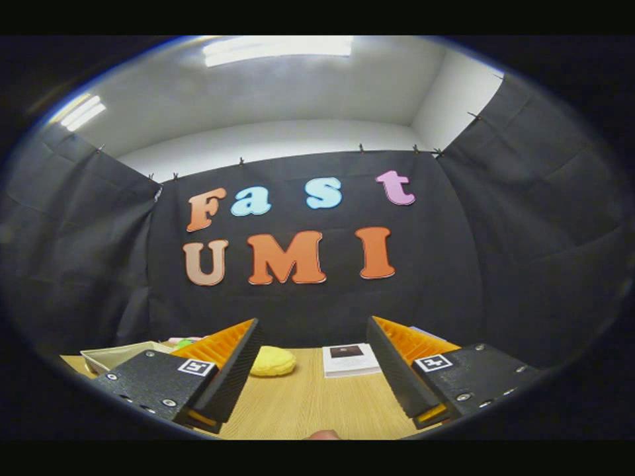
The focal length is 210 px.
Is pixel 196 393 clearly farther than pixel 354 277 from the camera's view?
No

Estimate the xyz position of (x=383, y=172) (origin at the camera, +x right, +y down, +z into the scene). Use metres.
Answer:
(0.259, -0.255, 0.749)

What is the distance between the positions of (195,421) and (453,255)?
808mm

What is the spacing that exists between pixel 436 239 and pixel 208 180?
0.933 metres

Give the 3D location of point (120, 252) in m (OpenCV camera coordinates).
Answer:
(-0.808, 0.018, 0.571)

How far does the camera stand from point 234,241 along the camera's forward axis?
705 millimetres

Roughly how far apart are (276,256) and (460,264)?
671 mm

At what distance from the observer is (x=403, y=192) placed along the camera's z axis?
0.721 metres

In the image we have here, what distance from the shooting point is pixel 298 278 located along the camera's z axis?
65.9 cm

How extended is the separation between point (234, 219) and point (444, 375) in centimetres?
76.9

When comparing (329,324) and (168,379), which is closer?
(168,379)

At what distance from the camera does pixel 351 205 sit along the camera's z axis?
716mm

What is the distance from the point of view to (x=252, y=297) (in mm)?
650

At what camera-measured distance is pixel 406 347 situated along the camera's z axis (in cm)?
9.3

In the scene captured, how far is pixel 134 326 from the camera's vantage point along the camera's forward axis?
0.550m

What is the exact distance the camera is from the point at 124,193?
2.000 feet

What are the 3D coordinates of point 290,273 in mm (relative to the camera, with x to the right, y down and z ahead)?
(-87, 113, 665)

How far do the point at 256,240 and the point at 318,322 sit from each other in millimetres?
339

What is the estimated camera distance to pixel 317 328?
60.4cm

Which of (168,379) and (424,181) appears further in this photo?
(424,181)

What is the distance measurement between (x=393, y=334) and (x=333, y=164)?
29.07 inches
